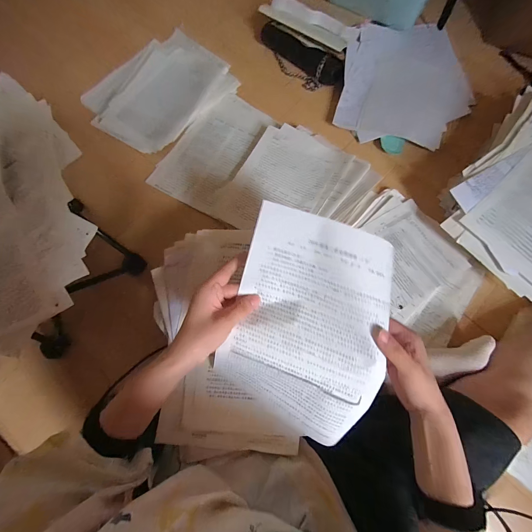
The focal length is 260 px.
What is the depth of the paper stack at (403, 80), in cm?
67.6
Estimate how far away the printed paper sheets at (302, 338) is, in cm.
31.6
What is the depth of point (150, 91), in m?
0.676
